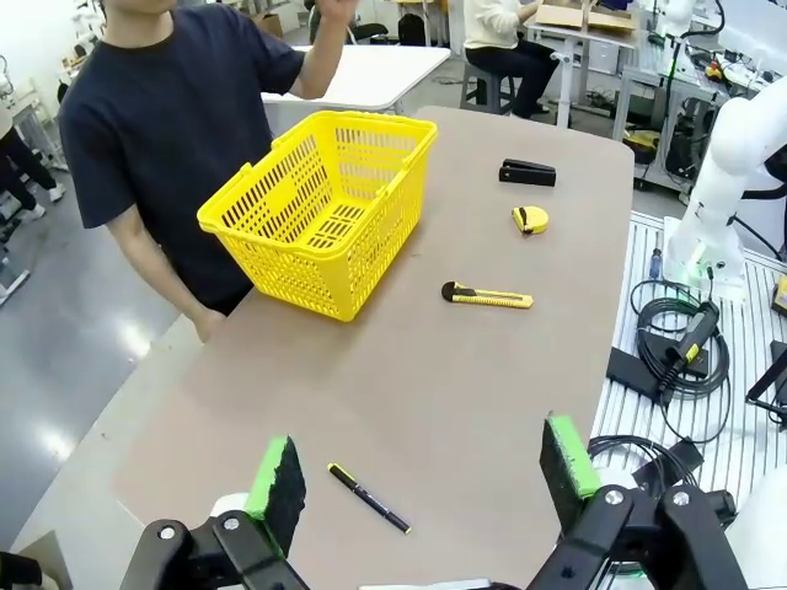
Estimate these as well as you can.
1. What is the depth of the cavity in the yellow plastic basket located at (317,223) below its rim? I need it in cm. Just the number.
18.5
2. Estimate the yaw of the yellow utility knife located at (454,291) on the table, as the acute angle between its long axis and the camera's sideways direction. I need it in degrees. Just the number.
12
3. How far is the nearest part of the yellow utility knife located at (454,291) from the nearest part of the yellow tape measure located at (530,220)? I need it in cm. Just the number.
14.5
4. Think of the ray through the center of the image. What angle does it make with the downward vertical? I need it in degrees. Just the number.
41
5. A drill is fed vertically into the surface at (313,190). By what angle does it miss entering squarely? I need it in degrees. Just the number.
81
